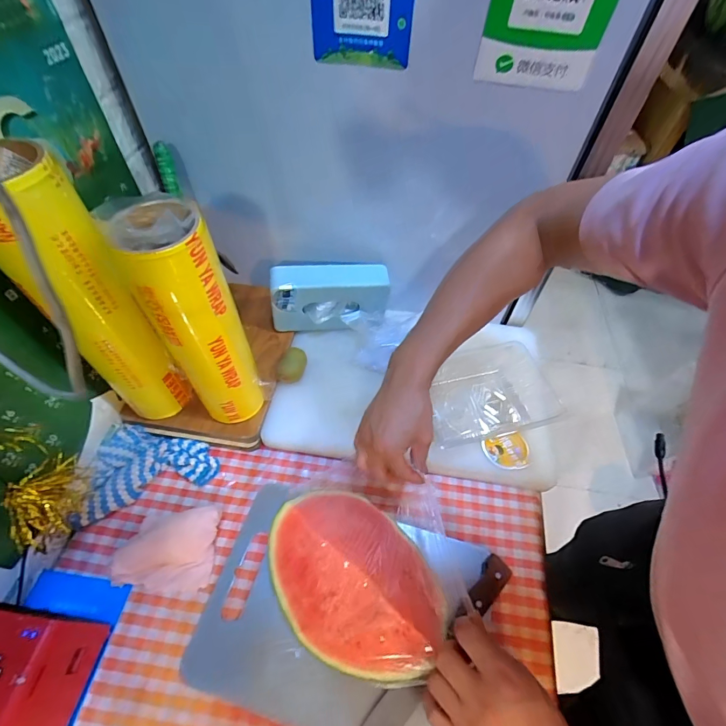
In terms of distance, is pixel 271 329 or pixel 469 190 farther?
pixel 271 329

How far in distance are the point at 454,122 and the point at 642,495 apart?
153.5 cm

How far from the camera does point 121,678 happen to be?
439 mm

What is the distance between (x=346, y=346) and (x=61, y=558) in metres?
0.510

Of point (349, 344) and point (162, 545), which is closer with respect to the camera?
point (162, 545)

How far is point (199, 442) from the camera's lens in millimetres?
586

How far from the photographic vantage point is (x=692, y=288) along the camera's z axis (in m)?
0.285

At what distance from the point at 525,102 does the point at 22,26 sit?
55.5cm

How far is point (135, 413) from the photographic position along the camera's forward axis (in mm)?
588

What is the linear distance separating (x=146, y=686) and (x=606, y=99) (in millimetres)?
851

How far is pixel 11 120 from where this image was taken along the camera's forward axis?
0.402 meters

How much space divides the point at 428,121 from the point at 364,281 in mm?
239

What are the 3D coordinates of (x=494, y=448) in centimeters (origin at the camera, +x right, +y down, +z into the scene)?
(20.0, 13.1, 58.2)

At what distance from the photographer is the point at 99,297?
0.405m

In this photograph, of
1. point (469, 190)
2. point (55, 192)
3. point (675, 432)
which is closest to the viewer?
point (55, 192)

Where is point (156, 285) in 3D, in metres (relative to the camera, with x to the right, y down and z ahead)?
(-0.195, -0.073, 0.361)

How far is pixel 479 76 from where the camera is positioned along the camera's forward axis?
0.427 meters

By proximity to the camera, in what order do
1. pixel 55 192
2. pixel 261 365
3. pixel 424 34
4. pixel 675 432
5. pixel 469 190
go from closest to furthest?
pixel 55 192 → pixel 424 34 → pixel 469 190 → pixel 261 365 → pixel 675 432

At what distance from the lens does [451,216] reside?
596 mm

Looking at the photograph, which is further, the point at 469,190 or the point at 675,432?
the point at 675,432

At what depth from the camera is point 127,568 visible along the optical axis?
0.487 m

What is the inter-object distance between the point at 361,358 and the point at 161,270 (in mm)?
368

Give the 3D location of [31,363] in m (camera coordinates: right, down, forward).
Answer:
(-0.400, 0.000, 0.461)
